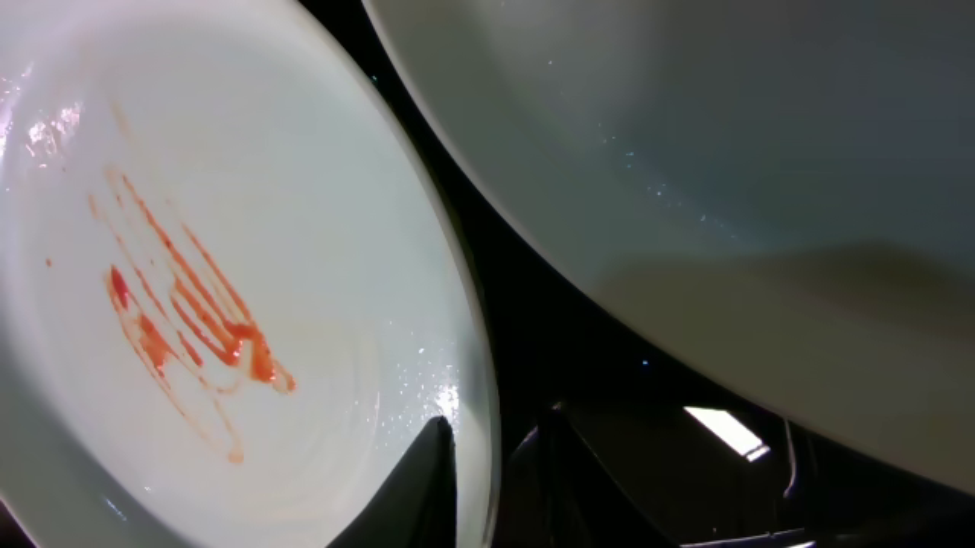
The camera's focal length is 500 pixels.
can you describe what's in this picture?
a white plate smeared with red sauce sits on the left next to another pale, rounded dish on a dark, shiny surface, with black gripper tips at the bottom edge.
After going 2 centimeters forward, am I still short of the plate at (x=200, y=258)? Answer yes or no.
Yes
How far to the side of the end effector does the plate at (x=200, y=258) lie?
6.9 centimeters left
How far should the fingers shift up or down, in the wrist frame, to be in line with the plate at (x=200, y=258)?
2.4 centimeters up
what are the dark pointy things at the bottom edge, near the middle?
the gripper's black fingertips
